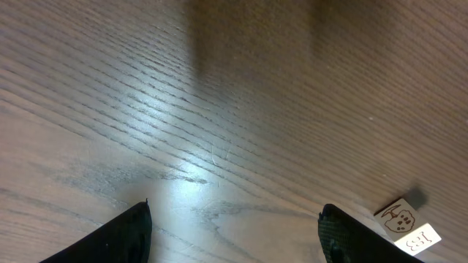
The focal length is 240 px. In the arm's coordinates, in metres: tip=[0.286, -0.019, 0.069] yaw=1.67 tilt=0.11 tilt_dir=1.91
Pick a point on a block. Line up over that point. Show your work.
Block: at (410, 231)
Going straight down, the gripper lands at: (222, 131)
Error right in the picture ≈ 0.149 m
Error up in the picture ≈ -0.081 m
Picture right, in the arm's axes = (cos(yaw), sin(yaw)) = (cos(1.67), sin(1.67)) = (-0.099, 0.995)
Picture up, in the arm's axes = (-sin(yaw), cos(yaw)) = (-0.995, -0.099)
Move = error right × picture right + error up × picture up = 0.149 × (-0.099, 0.995) + (-0.081) × (-0.995, -0.099) = (0.066, 0.156) m
New position = tip + move = (0.286, -0.019) + (0.066, 0.156) = (0.352, 0.137) m
Distance to move = √(0.066² + 0.156²) = 0.169 m
Already lined up (within 0.02 m)? 0.169 ≥ 0.02, so no
